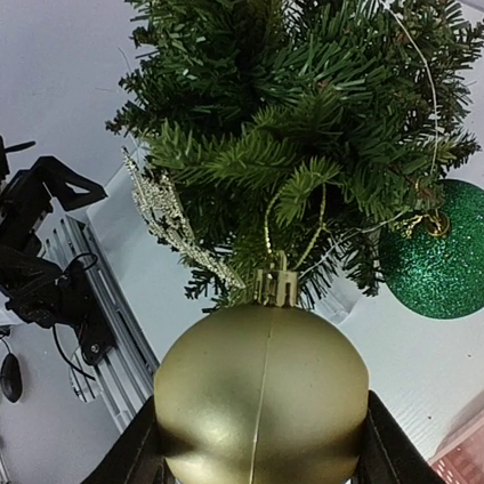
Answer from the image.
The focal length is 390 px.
| forward gap from fingertips along the approach axis to the green glitter ball at (446, 249) | 82 mm |
| gripper move toward the matte gold ball at (261, 397) | 0 mm to the left, 24 mm up, 12 mm back |
| the green glitter ball at (446, 249) left-right offset from the jaws | 85 mm to the right |
